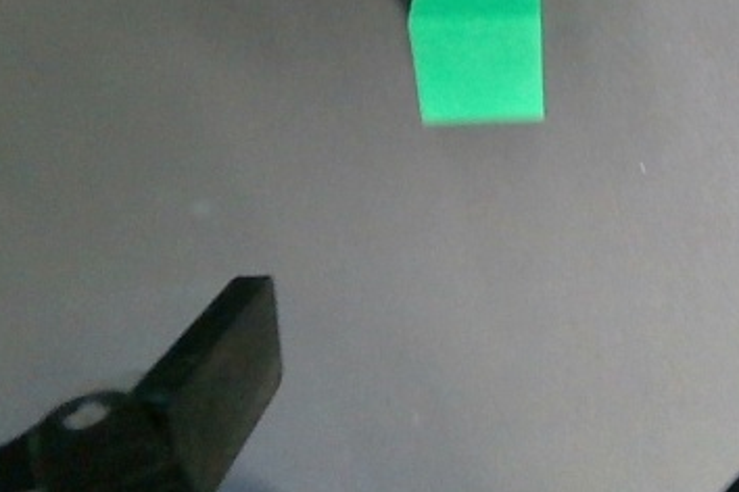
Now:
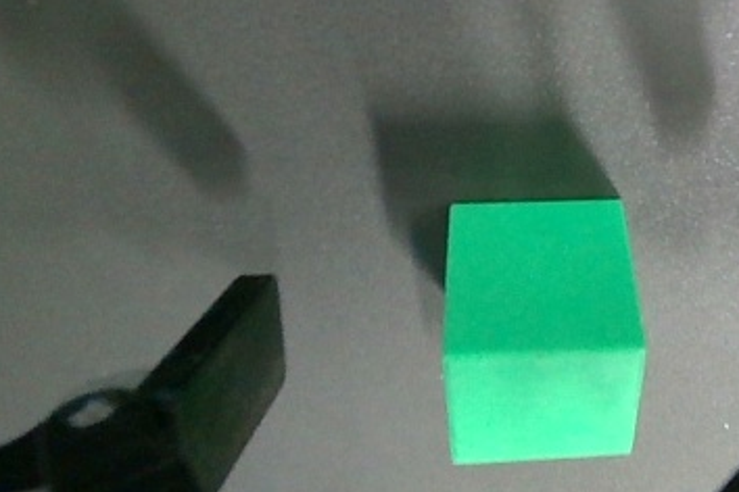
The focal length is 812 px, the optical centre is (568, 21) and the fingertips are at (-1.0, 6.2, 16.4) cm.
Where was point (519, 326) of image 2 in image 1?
[460, 5]
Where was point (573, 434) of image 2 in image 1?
[502, 98]
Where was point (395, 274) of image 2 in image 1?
[384, 11]
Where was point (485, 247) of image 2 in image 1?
out of view
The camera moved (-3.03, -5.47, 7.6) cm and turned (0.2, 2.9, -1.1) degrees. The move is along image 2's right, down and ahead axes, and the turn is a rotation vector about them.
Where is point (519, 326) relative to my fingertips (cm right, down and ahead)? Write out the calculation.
In image 1: (460, 5)
Lens distortion: small
Corrected for the turn = (460, 5) rotated by (-0.2, -2.9, 1.1) degrees = (418, 5)
Parallax in y = 5 - 326 = -321 px
Pixels from centre = 5 - 21 = -16 px
Depth = (focal length × move down - pixels from centre × move ahead) / parallax = (812 × (-5.47) - (-16) × 7.6) / (-321) = (-4441.64 - (-121.6)) / (-321) = -4320.04 / (-321) = 13.5 cm
Right of the camera = (x - centre x) × depth / focal length = (519 - 568) × 13.5 / 812 = -0.8 cm
Down from the camera = (y - centre y) × depth / focal length = (326 - 21) × 13.5 / 812 = 5.1 cm
Offset = (right, down, depth) - fingertips = (-0.8, 5.1, 13.5) - (-1.0, 6.2, 16.4) = (0.2, -1.1, -2.9) cm
Between the fingers? maybe
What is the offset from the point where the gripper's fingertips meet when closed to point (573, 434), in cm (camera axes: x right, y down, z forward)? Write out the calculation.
In image 1: (502, 98)
Lens distortion: small
Corrected for the turn = (502, 98) rotated by (-0.2, -2.9, 1.1) degrees = (459, 100)
Parallax in y = 100 - 434 = -334 px
Pixels from centre = 100 - 21 = 79 px
Depth = (focal length × move down - pixels from centre × move ahead) / parallax = (812 × (-5.47) - 79 × 7.6) / (-334) = (-4441.64 - 600.4) / (-334) = -5042.04 / (-334) = 15.1 cm
Right of the camera = (x - centre x) × depth / focal length = (573 - 568) × 15.1 / 812 = 0.1 cm
Down from the camera = (y - centre y) × depth / focal length = (434 - 21) × 15.1 / 812 = 7.7 cm
Offset = (right, down, depth) - fingertips = (0.1, 7.7, 15.1) - (-1.0, 6.2, 16.4) = (1.1, 1.5, -1.3) cm
Between the fingers? maybe
